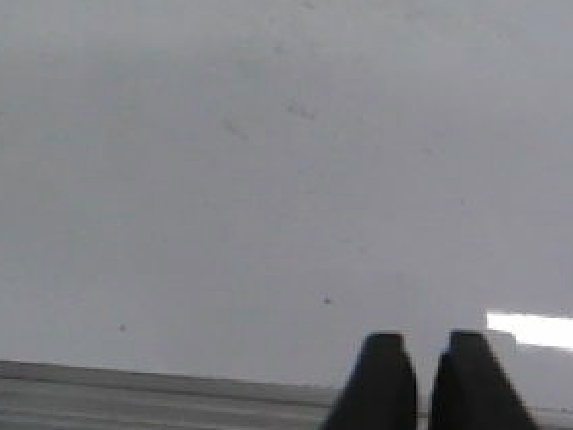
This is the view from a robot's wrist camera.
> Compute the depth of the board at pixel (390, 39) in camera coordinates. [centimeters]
19.4 centimeters
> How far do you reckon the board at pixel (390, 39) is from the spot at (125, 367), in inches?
3.0 inches
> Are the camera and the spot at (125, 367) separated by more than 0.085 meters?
yes
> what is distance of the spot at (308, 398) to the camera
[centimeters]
17.0 centimeters
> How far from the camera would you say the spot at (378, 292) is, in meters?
0.183 meters
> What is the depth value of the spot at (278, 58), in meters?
0.196 meters
